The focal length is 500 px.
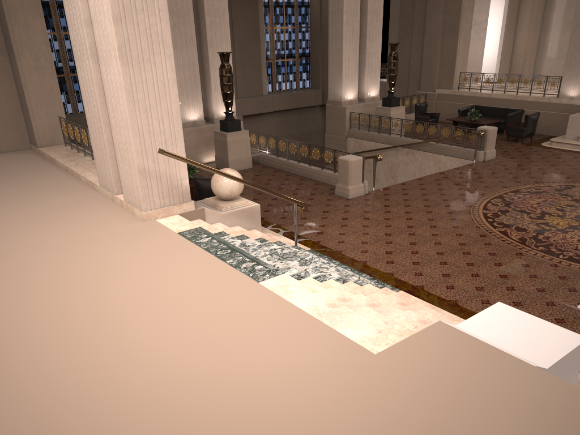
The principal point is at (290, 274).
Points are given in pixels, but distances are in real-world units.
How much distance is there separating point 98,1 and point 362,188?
6.26 meters

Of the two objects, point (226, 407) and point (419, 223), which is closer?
point (226, 407)

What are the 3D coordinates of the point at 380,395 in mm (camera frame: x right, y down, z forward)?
(601, 804, 3321)

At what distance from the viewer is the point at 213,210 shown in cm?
724

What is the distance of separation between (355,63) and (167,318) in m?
14.2

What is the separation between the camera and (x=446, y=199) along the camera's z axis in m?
10.2

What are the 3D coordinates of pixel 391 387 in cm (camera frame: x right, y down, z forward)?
(69, 76, 340)

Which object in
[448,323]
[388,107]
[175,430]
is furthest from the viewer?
[388,107]

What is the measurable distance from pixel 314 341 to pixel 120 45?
4.21 metres

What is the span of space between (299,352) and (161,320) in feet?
4.25

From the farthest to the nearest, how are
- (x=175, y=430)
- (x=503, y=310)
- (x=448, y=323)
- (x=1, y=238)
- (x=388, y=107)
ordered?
(x=388, y=107) → (x=1, y=238) → (x=503, y=310) → (x=448, y=323) → (x=175, y=430)

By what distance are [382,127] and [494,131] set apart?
3576mm

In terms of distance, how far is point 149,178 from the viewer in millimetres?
6452

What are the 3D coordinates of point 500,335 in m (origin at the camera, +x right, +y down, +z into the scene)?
(1.77, 0.51, 4.20)

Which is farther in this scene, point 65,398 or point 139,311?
point 139,311

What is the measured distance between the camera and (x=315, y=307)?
440 cm

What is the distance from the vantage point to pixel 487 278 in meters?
6.94

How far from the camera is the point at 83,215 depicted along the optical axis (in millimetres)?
6900

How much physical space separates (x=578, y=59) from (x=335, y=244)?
38.2ft

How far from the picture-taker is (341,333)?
4.01 meters

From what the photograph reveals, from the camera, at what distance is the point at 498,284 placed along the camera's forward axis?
22.3 ft

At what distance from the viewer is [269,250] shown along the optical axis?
20.6ft

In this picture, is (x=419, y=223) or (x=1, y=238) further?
(x=419, y=223)
